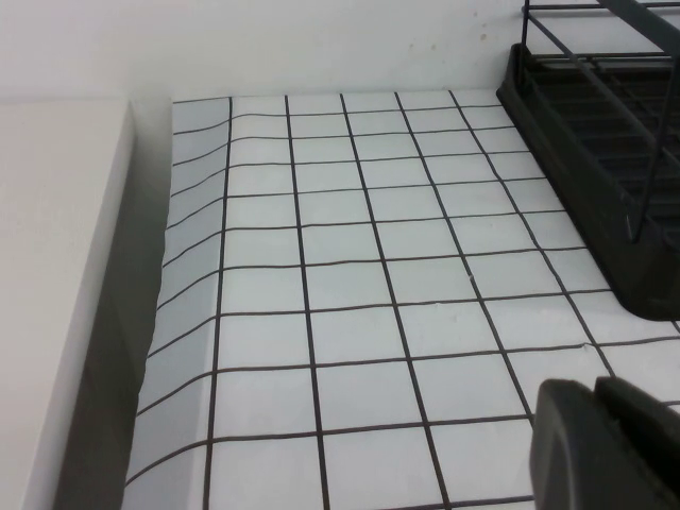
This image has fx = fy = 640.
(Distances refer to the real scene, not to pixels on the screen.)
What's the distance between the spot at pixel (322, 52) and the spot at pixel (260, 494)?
They're about 423 mm apart.
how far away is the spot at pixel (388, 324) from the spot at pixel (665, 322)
156 mm or so.
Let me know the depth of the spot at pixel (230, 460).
Approximately 297 mm.
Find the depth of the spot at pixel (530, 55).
Around 585 mm.
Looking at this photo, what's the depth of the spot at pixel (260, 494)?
Around 284 mm.
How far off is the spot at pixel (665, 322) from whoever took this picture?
367 mm.
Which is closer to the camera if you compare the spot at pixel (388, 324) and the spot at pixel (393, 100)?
The spot at pixel (388, 324) is closer to the camera.
